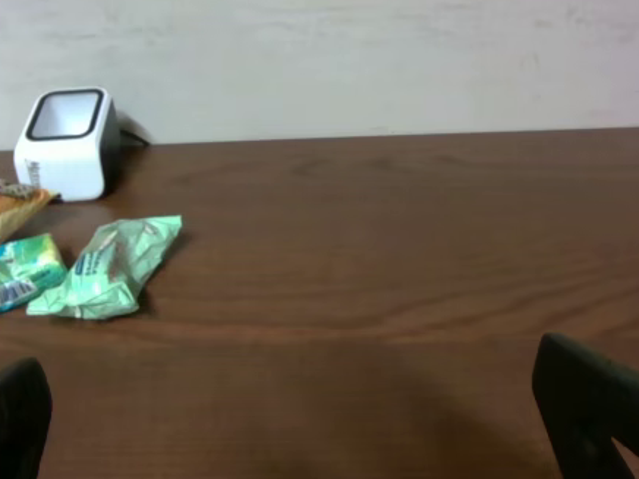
Operator: Side of the white barcode scanner with respect to the end effector: left or right? Tell me briefly.
Robot: Hmm, left.
Operator: How far past the fingertips, in the pointing direction, is the white barcode scanner? Round it. Answer in a sentence.
Robot: It's 38 centimeters.
